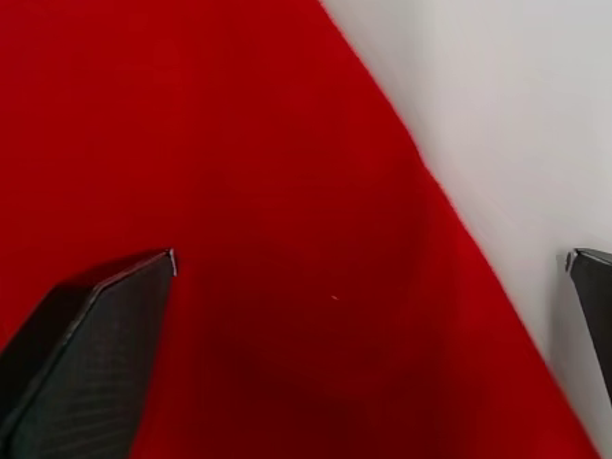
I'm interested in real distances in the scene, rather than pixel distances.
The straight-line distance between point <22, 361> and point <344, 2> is 9 cm.
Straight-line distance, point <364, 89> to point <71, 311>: 7 cm.
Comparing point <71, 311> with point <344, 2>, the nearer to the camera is point <71, 311>.
